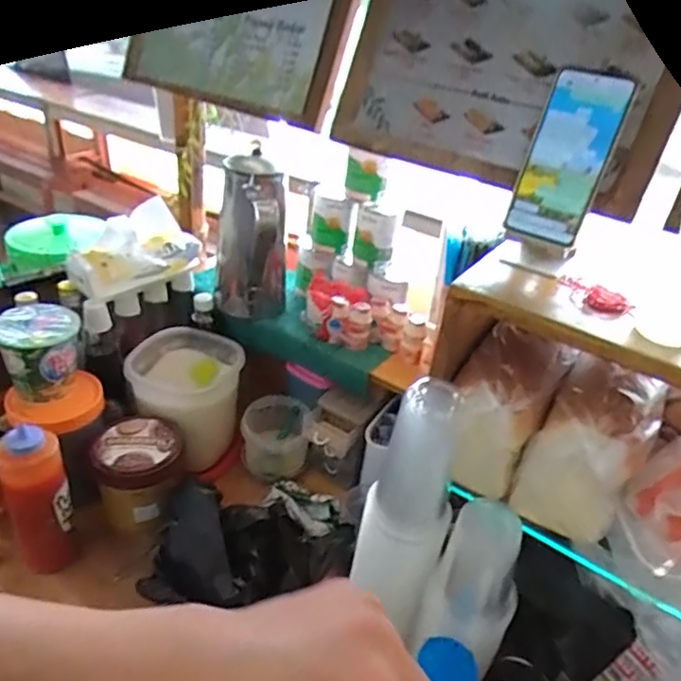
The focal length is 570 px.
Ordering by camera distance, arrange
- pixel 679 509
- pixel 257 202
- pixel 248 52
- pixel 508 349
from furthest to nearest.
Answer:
pixel 257 202 > pixel 248 52 > pixel 508 349 > pixel 679 509

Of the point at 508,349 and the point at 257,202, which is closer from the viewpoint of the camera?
the point at 508,349

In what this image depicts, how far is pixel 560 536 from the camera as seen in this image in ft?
1.969

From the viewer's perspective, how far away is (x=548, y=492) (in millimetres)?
575

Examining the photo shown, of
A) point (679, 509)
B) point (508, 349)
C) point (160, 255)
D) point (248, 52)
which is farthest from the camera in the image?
point (160, 255)

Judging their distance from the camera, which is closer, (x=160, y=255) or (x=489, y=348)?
(x=489, y=348)

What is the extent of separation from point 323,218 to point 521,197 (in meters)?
0.423

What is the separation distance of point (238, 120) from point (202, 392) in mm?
444

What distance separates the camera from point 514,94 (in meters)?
0.576

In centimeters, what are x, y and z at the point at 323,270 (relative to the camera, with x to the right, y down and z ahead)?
(-2.9, -12.3, 98.8)

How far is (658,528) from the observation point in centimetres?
52.2

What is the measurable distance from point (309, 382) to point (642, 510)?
533 millimetres

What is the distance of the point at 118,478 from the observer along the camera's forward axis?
778 millimetres

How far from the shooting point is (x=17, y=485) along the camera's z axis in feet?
2.171

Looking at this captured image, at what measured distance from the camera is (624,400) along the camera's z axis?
54.0 centimetres

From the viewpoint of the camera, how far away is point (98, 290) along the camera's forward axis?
85.9 centimetres

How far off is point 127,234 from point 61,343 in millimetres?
213

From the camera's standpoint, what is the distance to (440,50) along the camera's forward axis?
2.015ft

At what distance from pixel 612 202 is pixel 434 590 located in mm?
430

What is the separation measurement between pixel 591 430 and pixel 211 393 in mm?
552

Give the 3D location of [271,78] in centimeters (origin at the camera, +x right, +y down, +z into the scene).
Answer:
(-8.4, -32.0, 69.2)

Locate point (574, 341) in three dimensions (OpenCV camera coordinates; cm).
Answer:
(20.0, 0.1, 48.6)

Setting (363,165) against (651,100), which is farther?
(363,165)
